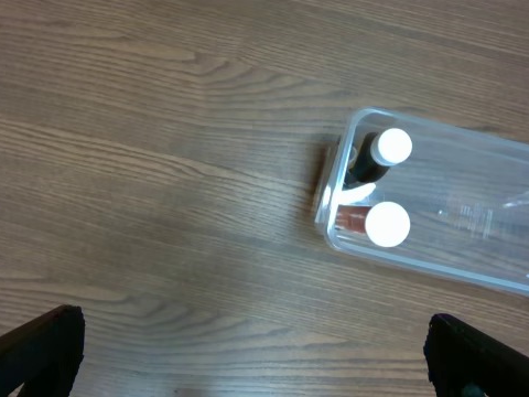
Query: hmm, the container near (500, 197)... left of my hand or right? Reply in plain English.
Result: Right for the container near (500, 197).
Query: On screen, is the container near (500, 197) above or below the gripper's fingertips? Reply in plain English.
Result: The container near (500, 197) appears above the gripper's fingertips in the image.
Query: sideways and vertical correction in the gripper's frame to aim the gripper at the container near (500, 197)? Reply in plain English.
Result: Move 297 millimeters right and 114 millimeters down.
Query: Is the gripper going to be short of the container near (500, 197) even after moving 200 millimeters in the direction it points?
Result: yes
